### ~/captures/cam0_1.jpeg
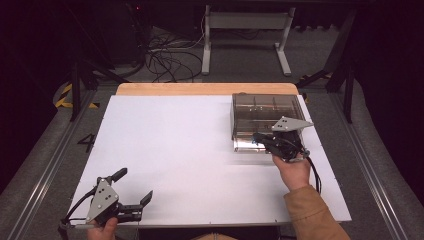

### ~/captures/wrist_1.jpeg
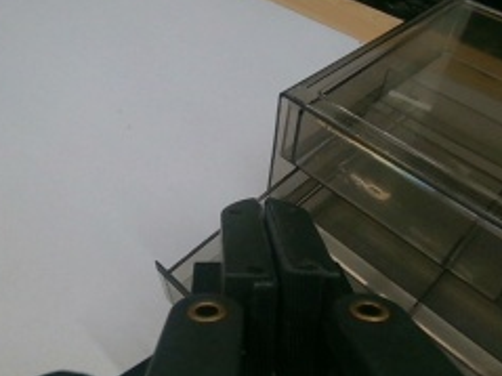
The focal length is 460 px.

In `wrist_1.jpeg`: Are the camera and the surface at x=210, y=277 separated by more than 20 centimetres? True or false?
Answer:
false
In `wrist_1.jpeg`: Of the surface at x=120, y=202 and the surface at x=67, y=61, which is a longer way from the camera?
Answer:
surface at x=67, y=61
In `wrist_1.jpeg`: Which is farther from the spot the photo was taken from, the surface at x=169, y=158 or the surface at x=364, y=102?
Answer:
surface at x=169, y=158
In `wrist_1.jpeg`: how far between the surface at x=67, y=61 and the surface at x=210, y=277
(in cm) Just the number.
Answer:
33.4
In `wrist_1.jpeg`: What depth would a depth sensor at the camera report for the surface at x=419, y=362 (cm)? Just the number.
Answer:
6.0
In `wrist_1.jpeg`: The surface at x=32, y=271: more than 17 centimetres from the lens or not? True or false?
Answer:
true
